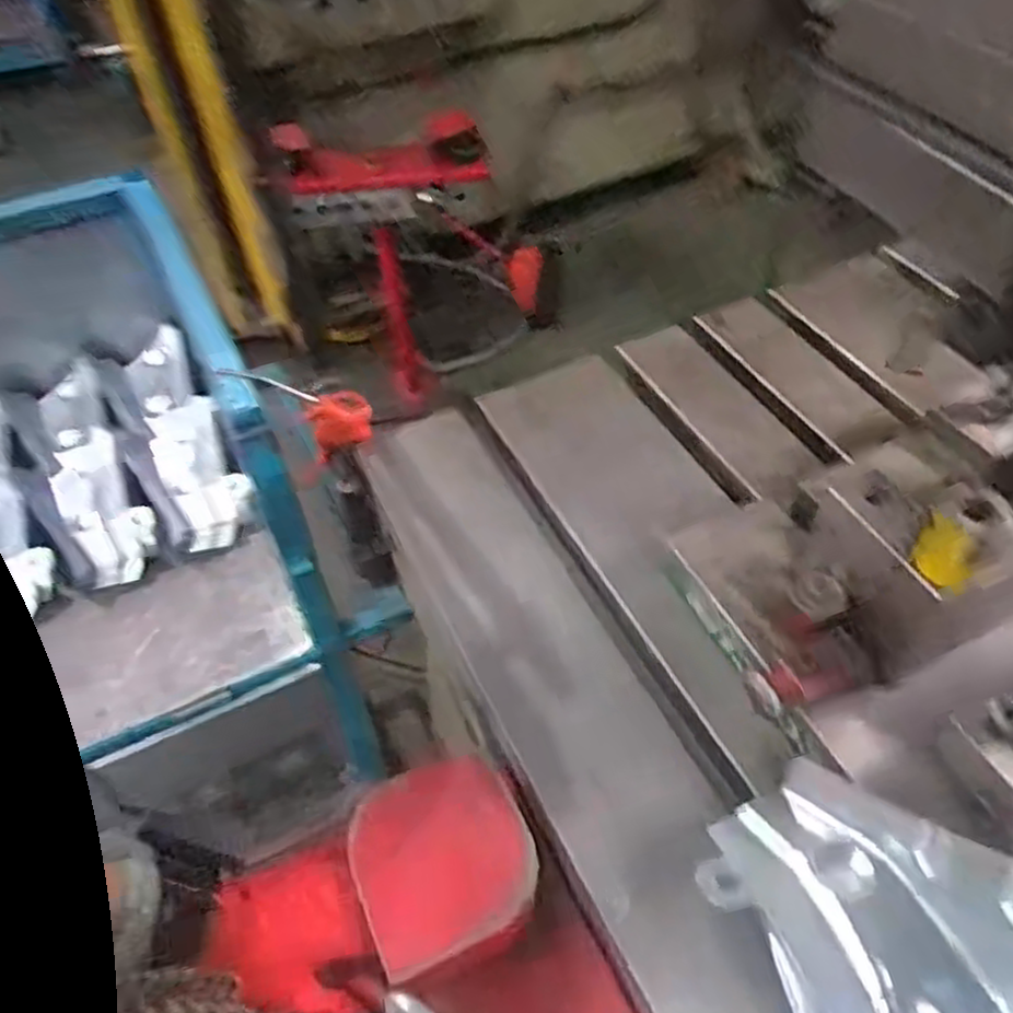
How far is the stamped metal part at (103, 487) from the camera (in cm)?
122.7
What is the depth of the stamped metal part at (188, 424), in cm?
125.2
